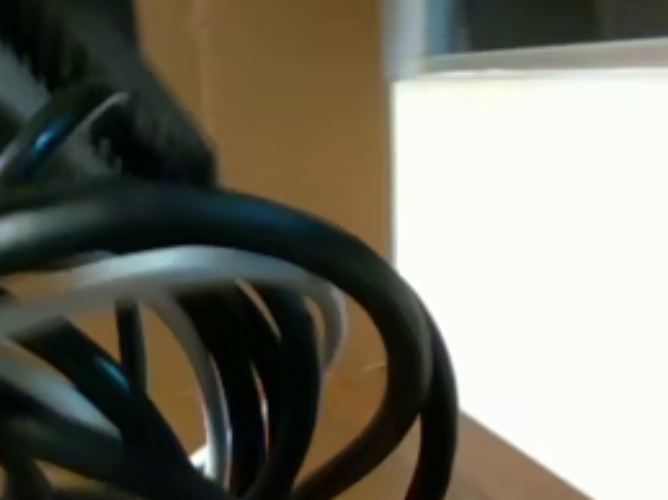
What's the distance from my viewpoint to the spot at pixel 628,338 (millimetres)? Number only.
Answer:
690
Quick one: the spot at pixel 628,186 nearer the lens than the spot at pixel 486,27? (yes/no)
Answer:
yes
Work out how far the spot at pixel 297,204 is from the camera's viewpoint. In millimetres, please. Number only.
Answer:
994
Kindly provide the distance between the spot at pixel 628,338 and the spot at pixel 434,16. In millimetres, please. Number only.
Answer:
481
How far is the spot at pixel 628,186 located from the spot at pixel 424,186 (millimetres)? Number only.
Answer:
321
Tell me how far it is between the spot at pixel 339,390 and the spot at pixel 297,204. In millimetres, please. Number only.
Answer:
233
